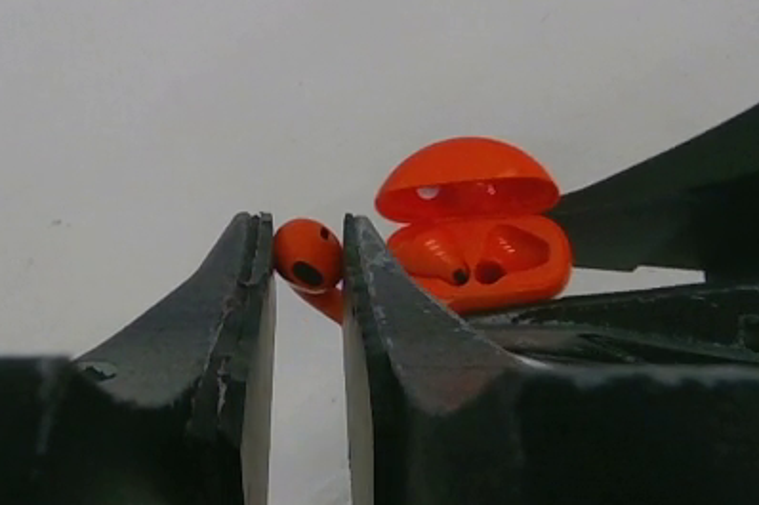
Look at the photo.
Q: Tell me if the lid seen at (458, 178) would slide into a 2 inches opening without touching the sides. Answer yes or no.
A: Yes
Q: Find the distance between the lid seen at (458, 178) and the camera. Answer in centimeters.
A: 19.0 centimeters
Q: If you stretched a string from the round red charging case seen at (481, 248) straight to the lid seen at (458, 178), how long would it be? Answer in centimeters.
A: 2.0 centimeters
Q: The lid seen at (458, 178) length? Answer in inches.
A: 1.6 inches
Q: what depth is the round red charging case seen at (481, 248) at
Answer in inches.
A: 7.6 inches
